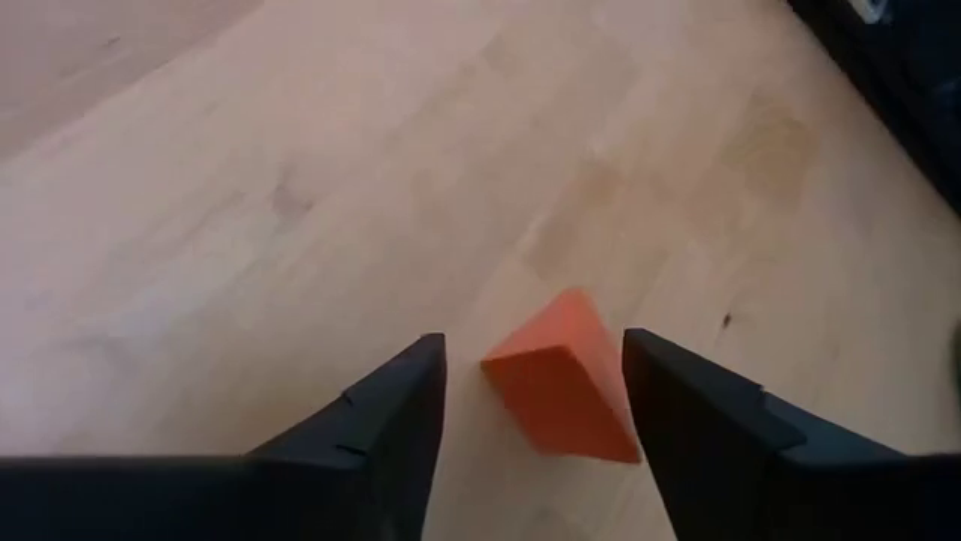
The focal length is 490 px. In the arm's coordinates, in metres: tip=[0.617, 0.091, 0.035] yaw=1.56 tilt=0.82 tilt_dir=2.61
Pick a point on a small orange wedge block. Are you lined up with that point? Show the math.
Small orange wedge block: at (559, 394)
Going straight down, the gripper lands at: (529, 360)
Offset right in the picture ≈ 0.008 m
Offset up in the picture ≈ -0.008 m
Picture right, in the arm's axes = (cos(yaw), sin(yaw)) = (cos(1.56), sin(1.56)) = (0.011, 1.000)
Picture up, in the arm's axes = (-sin(yaw), cos(yaw)) = (-1.000, 0.011)
Move = offset right × picture right + offset up × picture up = 0.008 × (0.011, 1.000) + (-0.008) × (-1.000, 0.011) = (0.008, 0.008) m
Target = tip + move = (0.617, 0.091) + (0.008, 0.008) = (0.625, 0.099) m
Length of the move = √(0.008² + 0.008²) = 0.011 m
Lined up (within 0.02 m)? 0.011 < 0.02, so yes
